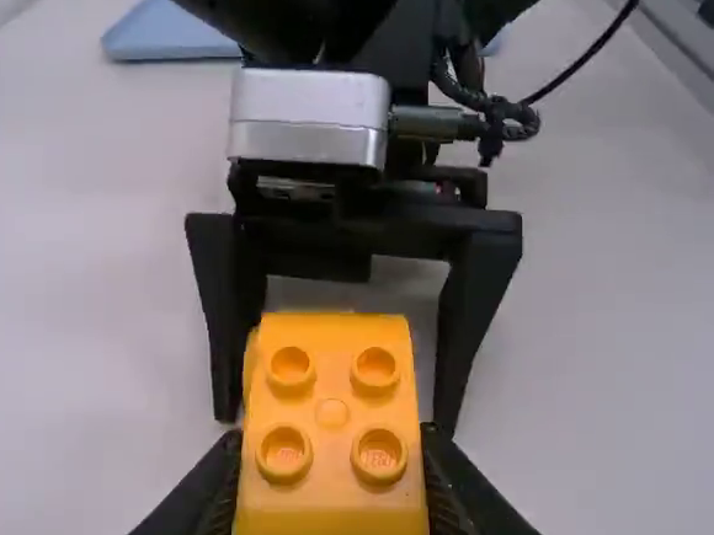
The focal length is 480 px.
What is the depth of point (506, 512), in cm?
6.1
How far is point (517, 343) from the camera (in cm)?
22.0
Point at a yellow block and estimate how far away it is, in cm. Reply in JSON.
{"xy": [332, 472], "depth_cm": 8.2}
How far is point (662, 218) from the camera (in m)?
0.27
